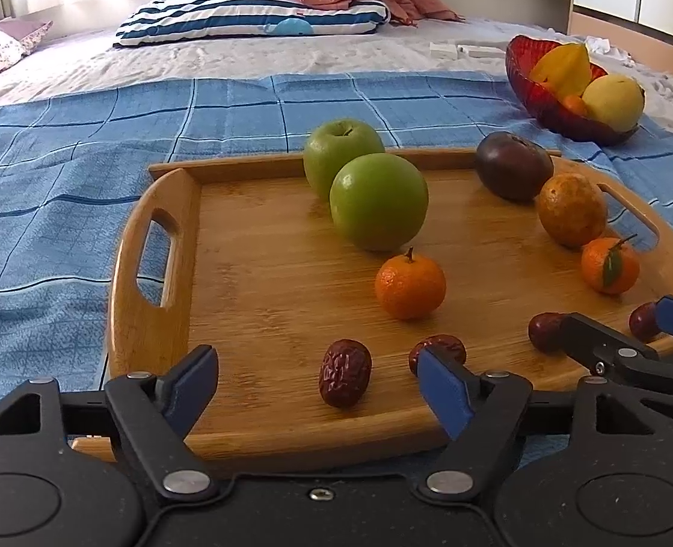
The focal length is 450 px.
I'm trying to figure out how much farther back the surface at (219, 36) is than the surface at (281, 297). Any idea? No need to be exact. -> 0.73m.
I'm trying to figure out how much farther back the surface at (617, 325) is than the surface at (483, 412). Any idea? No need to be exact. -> 0.15m.
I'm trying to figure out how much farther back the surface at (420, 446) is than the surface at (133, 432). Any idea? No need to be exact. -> 0.10m.
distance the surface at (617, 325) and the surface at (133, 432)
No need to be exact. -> 0.26m.
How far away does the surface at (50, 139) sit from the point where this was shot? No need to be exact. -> 0.41m.
